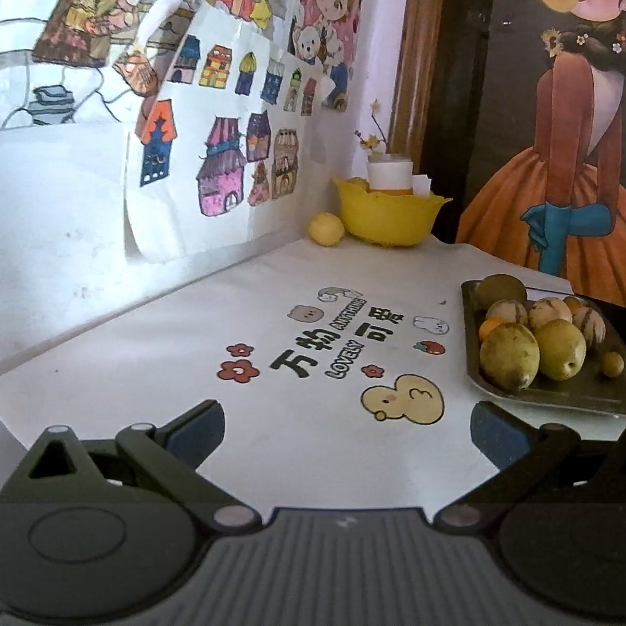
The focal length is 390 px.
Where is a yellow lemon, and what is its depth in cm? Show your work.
Position in the image: (324, 230)
Endpoints: (314, 217), (338, 241)
Span in the image = √((338 − 314)² + (241 − 217)²) = 34 px
Actual span ≈ 5.6 cm
Distance from the camera = focal length × actual span / span in the image = 390 × 5.6 / 34 = 64.2 cm
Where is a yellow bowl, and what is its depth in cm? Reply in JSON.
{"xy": [371, 216], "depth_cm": 63.0}
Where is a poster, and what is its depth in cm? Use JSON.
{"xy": [579, 154], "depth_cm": 78.8}
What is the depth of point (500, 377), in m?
0.28
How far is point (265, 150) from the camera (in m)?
0.45
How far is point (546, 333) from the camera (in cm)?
31.3
